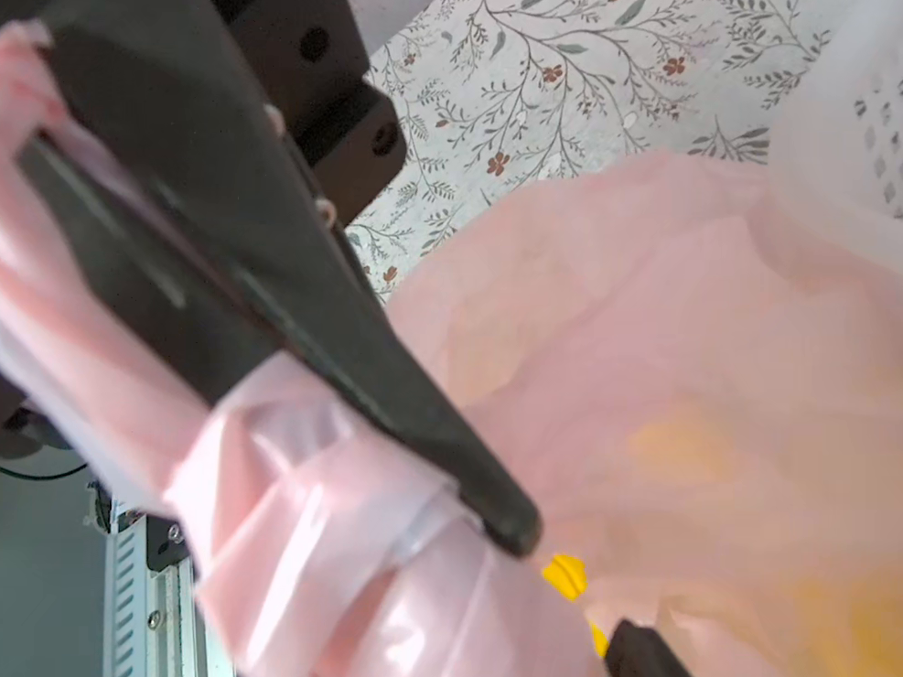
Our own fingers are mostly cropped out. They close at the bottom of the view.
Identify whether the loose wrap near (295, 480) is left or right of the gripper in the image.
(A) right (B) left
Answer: B
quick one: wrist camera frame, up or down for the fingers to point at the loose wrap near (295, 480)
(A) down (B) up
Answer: B
